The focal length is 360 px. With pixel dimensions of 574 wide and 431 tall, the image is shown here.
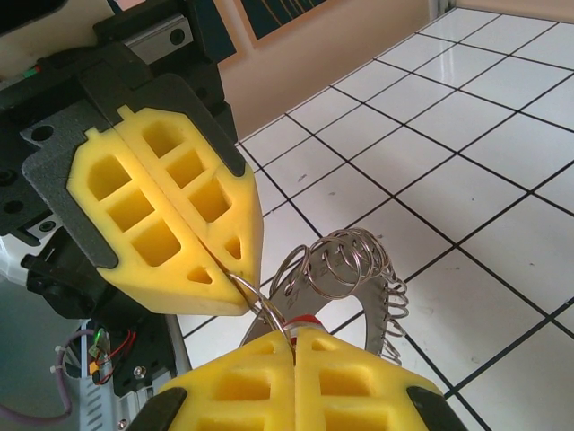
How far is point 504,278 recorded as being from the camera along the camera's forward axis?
32.2cm

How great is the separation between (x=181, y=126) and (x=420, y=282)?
30.4 cm

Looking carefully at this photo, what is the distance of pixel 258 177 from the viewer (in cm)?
55.4

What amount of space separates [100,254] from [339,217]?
1.198 ft

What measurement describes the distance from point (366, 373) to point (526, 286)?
1.023ft

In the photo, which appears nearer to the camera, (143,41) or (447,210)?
(143,41)

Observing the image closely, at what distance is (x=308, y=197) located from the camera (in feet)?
1.589

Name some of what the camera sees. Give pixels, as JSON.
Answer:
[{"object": "keyring", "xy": [381, 278]}]

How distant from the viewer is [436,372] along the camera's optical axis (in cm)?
29.2

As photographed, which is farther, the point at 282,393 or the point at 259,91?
the point at 259,91

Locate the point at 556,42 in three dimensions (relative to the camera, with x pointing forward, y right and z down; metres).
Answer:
(0.511, 0.392, -0.256)

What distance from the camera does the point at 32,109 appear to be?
10.4 centimetres

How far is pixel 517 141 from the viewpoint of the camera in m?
0.418

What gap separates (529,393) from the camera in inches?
10.29

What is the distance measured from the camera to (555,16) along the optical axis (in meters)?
0.555

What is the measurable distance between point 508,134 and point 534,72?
13.5 cm

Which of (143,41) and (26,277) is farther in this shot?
(26,277)

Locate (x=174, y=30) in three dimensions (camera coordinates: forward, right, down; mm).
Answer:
(131, -42, -70)
